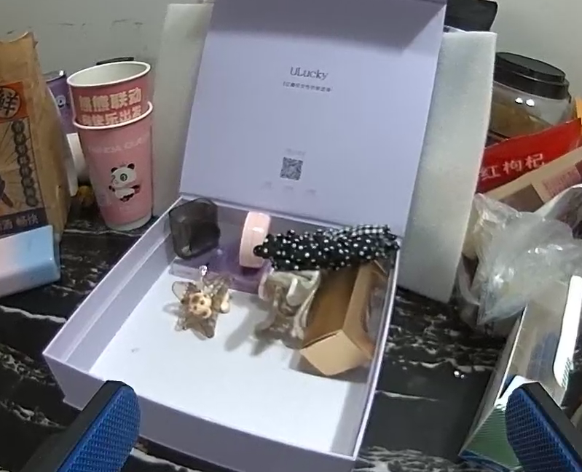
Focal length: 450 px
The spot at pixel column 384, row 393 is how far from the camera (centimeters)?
Close to 33 cm.

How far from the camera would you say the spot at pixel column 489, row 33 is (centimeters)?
31 cm or so.

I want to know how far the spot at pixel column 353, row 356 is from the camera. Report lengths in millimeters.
The depth is 319 mm.

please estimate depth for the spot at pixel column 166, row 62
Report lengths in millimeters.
Roughly 438 mm from the viewpoint.

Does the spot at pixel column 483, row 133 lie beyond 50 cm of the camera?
no

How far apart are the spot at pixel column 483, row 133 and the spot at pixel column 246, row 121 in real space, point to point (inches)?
8 in or so.

